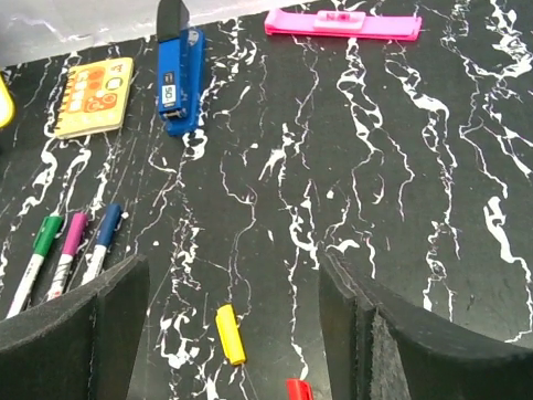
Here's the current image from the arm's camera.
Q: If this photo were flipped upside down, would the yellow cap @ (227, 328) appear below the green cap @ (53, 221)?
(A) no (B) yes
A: A
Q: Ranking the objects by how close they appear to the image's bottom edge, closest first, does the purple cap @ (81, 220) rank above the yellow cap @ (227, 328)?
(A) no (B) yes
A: A
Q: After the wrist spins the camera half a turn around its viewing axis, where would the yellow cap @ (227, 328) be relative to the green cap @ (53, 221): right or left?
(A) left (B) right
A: A
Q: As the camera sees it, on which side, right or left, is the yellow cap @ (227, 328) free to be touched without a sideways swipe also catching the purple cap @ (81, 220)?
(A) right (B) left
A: A
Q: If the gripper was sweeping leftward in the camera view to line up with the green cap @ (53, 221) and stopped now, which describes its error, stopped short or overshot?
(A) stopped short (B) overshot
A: A
